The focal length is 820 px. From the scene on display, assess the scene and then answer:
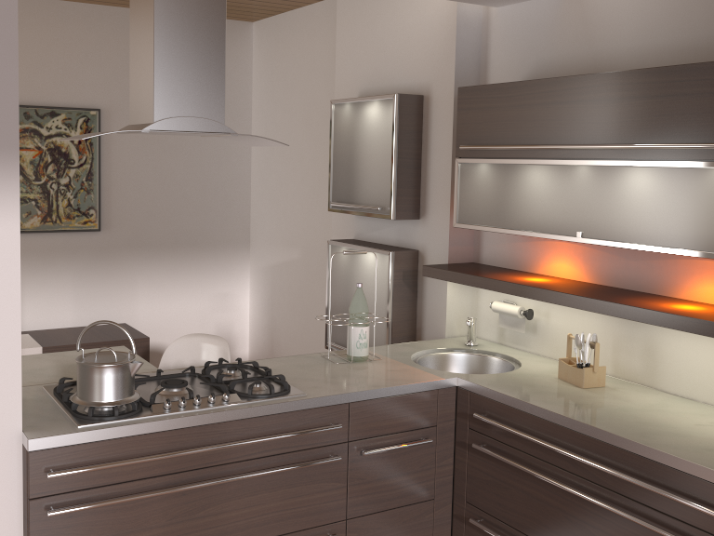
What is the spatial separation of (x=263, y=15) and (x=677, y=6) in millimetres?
3206

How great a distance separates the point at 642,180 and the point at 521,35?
1140 mm

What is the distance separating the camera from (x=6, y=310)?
7.71ft

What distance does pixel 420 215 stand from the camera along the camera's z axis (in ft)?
13.2

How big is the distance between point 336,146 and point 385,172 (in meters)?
0.48

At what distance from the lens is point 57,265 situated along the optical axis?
17.3ft

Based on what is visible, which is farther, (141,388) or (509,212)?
(509,212)

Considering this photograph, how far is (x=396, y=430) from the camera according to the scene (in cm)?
309

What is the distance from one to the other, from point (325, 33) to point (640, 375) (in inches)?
112

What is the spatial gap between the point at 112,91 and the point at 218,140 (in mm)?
813

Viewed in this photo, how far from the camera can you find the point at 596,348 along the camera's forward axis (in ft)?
10.2

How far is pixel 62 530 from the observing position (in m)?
2.44

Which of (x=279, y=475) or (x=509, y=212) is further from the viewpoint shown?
(x=509, y=212)

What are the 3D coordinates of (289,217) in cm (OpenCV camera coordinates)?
(-45, -34, 547)

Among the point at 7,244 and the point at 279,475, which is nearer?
the point at 7,244

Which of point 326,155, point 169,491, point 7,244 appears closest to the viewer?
point 7,244

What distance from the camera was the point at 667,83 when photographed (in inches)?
104

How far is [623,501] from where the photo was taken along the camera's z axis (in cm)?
259

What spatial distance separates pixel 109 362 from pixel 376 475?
1.08 metres

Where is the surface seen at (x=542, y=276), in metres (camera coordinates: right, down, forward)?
(0.78, 0.04, 3.51)

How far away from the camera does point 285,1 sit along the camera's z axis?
502cm

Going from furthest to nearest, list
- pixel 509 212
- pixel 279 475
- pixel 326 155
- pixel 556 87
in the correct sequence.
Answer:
pixel 326 155, pixel 509 212, pixel 556 87, pixel 279 475

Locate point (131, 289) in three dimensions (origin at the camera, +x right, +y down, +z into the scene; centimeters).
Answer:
(-153, 15, 555)
